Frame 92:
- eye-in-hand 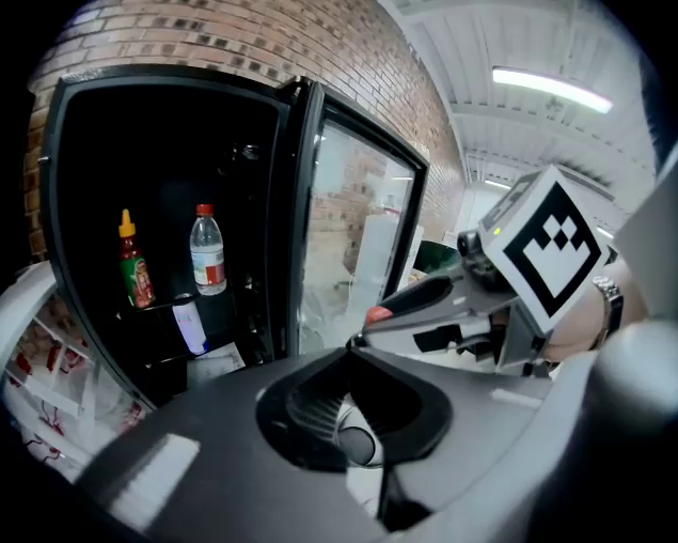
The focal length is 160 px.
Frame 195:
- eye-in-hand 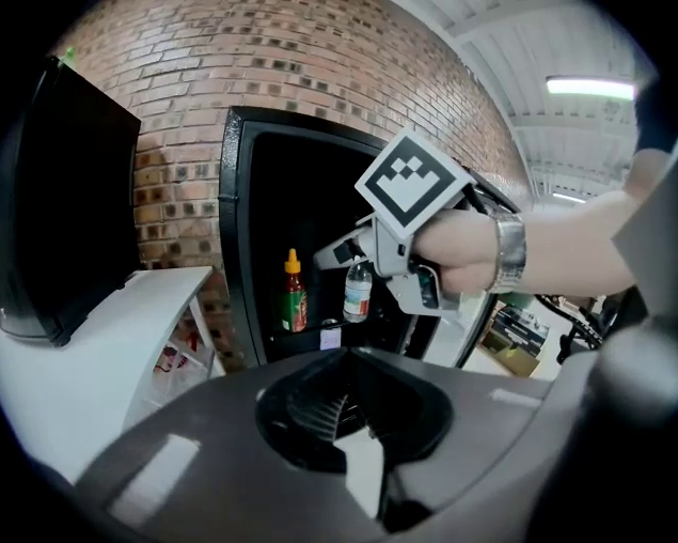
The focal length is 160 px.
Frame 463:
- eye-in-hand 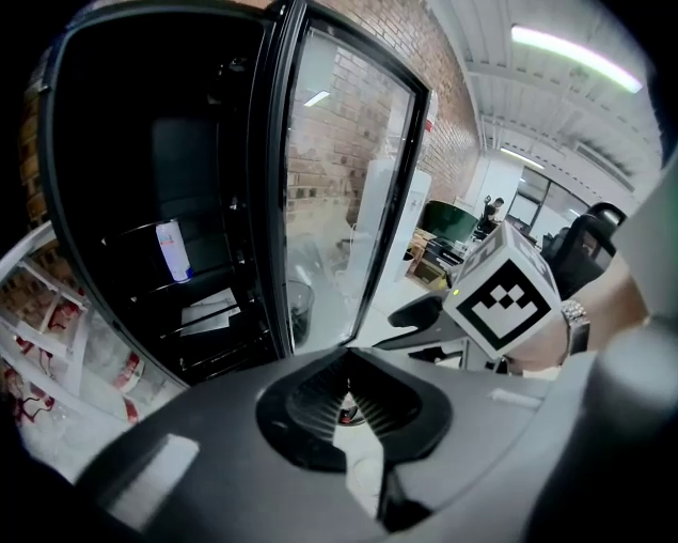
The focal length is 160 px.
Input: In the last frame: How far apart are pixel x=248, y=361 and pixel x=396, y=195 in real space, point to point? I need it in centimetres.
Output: Roughly 81.2 cm in a straight line.
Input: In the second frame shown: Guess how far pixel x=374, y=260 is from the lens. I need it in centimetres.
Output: 13.9 cm, roughly.
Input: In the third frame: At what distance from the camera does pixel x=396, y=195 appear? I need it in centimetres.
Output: Roughly 41.5 cm from the viewpoint.
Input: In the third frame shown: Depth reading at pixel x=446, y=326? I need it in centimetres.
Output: Somewhere near 13.0 cm.
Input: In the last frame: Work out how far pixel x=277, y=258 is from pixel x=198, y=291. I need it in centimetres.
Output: They're about 53.1 cm apart.
